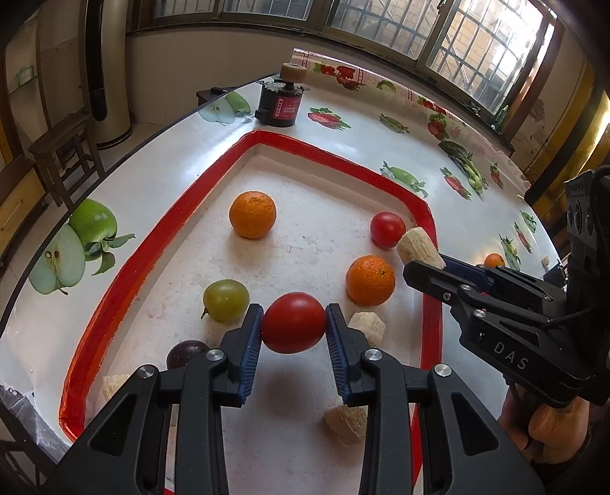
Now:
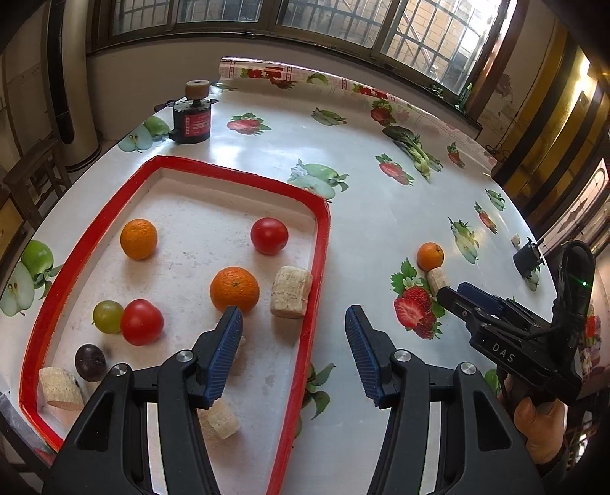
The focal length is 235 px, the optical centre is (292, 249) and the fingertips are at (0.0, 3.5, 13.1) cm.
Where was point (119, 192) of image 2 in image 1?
[218, 160]
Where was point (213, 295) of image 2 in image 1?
[353, 283]
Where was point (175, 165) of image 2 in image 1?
[277, 143]
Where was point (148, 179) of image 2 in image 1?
[246, 153]
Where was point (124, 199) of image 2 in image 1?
[223, 169]
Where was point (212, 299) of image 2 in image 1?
[349, 288]
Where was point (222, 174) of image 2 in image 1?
[330, 161]
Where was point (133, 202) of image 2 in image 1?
[229, 175]
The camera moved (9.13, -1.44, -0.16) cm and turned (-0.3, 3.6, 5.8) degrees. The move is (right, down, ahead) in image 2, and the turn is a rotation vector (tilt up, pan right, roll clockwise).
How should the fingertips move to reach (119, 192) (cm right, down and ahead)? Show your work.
Match in image 1: (218, 160)
Lens distortion: too large to triangulate
Estimated depth ~ 18.0 cm
Right of the camera ~ -17.1 cm
Down from the camera ~ -5.6 cm
From the fingertips = (right, down, depth) - fingertips = (-17.1, -5.6, 18.0) - (0.0, 3.5, 13.1) = (-17.1, -9.1, 4.9) cm
Would closing now pinch that exact spot? no
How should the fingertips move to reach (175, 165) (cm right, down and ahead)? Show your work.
Match in image 1: (277, 143)
Lens distortion: too large to triangulate
Estimated depth ~ 22.9 cm
Right of the camera ~ -13.3 cm
Down from the camera ~ -9.6 cm
From the fingertips = (right, down, depth) - fingertips = (-13.3, -9.6, 22.9) - (0.0, 3.5, 13.1) = (-13.3, -13.1, 9.8) cm
Would closing now pinch that exact spot? no
